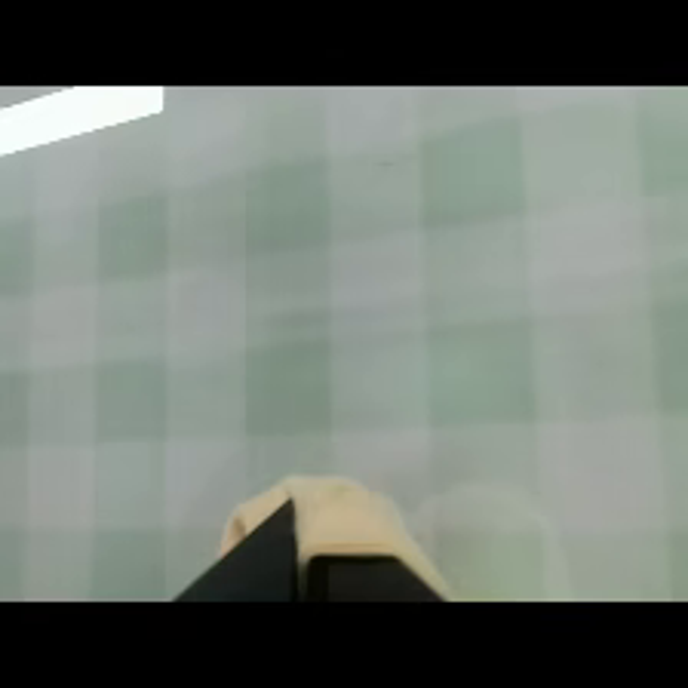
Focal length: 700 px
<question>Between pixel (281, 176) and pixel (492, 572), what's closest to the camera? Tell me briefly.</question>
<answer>Looking at pixel (281, 176) and pixel (492, 572), what sits nearer the lens is pixel (492, 572).</answer>
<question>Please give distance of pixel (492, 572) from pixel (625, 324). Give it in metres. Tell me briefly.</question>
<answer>The distance from pixel (492, 572) to pixel (625, 324) is 0.097 m.</answer>
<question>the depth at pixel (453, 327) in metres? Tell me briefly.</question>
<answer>In this image, the depth of pixel (453, 327) is roughly 0.264 m.</answer>
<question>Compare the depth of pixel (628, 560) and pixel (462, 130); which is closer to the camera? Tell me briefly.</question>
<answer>In the depth comparison of pixel (628, 560) and pixel (462, 130), the closer one is pixel (628, 560).</answer>
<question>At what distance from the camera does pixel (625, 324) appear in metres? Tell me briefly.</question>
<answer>The estimated depth of pixel (625, 324) from the camera is 0.241 m.</answer>
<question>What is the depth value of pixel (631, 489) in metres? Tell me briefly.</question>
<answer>From the lens, pixel (631, 489) is about 0.234 m away.</answer>
